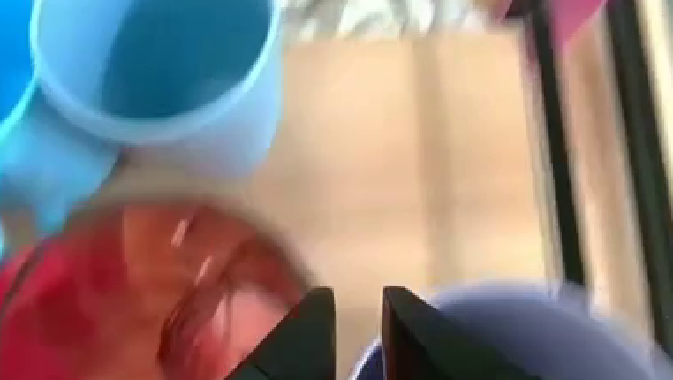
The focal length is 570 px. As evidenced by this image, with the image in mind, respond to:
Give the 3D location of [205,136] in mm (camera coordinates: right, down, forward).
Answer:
(-43, -17, 185)

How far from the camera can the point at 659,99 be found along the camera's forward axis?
1.406 feet

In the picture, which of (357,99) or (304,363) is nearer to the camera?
(304,363)

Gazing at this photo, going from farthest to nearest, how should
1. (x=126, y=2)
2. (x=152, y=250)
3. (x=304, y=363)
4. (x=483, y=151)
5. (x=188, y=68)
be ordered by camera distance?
(x=483, y=151)
(x=188, y=68)
(x=126, y=2)
(x=152, y=250)
(x=304, y=363)

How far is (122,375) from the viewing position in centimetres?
20.4

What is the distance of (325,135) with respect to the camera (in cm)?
27.8

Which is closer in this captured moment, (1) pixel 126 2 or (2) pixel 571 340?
(2) pixel 571 340

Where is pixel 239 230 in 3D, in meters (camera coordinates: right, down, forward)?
(-0.028, 0.012, 0.163)

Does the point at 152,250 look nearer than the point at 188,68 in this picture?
Yes

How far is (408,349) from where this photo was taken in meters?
0.085

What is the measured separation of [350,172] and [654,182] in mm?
257

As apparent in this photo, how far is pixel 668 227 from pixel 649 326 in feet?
0.226

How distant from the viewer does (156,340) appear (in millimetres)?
235

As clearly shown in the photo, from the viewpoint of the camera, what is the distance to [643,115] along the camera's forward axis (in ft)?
1.402

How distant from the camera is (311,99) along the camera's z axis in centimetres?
28.3

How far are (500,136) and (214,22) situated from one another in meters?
0.143

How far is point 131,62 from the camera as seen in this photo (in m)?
0.225

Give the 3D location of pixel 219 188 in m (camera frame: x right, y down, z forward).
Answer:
(-0.056, -0.001, 0.272)

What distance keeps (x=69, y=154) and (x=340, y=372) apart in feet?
0.471

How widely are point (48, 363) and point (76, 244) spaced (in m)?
0.038

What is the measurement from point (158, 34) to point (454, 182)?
5.74 inches

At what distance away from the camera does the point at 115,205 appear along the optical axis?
151mm

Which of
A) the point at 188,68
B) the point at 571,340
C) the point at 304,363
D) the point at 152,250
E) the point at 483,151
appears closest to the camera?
the point at 304,363
